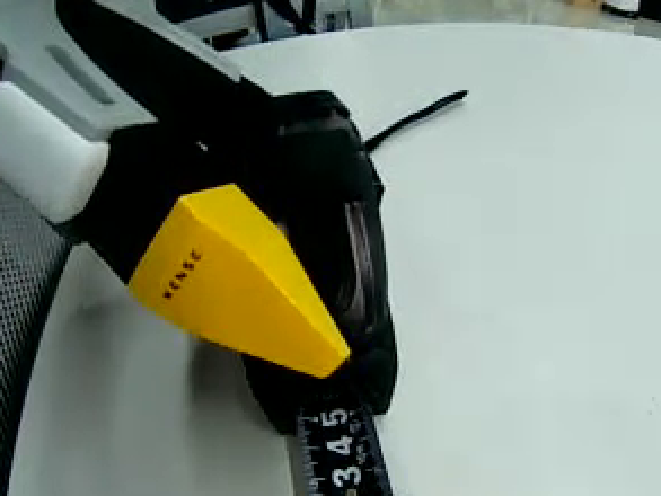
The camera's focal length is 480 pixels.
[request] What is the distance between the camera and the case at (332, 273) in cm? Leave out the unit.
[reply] 11.7
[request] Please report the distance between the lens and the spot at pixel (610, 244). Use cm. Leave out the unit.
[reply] 20.1
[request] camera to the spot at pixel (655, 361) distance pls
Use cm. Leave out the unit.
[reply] 14.9
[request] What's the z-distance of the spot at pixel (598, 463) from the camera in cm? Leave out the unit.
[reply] 12.4
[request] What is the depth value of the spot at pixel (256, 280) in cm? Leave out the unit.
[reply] 10.1
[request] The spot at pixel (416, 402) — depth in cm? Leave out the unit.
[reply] 15.1
